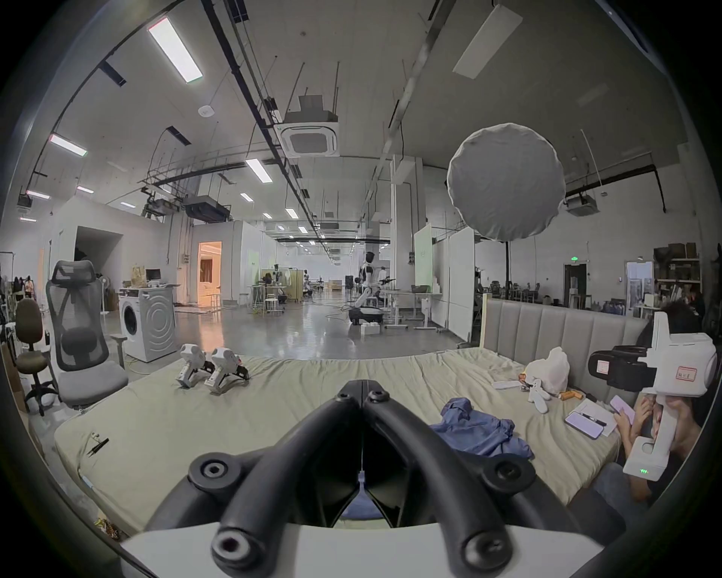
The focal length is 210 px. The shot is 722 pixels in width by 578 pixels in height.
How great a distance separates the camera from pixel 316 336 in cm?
359.6

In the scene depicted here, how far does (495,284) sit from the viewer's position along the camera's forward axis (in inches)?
330.34

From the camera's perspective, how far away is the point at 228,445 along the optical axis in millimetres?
417

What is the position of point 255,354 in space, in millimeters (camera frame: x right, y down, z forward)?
(-1414, 866, 2546)

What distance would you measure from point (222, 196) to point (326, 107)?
4.691 m

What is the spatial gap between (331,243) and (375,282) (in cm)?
382.1

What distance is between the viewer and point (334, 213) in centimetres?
823.3

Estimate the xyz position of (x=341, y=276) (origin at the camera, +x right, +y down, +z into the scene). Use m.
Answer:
(-0.728, -0.468, 7.559)

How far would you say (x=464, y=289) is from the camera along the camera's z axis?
307.2 cm

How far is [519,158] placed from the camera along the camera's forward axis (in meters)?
0.897

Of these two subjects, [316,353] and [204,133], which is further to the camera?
[204,133]

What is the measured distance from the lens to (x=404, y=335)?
12.124 ft

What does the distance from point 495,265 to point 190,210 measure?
12133 millimetres

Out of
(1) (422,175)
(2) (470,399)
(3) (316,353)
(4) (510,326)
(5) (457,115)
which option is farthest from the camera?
(1) (422,175)

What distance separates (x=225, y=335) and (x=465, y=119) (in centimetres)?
706.8

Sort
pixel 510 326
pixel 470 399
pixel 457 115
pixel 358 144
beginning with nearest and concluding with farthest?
pixel 470 399
pixel 510 326
pixel 457 115
pixel 358 144

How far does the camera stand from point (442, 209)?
7.018 metres

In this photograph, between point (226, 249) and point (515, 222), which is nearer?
point (515, 222)

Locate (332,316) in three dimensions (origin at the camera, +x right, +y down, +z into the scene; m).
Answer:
(-0.729, 0.690, 5.359)

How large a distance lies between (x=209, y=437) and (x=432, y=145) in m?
7.056

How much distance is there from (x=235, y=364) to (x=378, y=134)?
20.687 ft

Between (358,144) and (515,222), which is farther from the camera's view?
(358,144)

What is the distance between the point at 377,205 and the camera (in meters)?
7.472
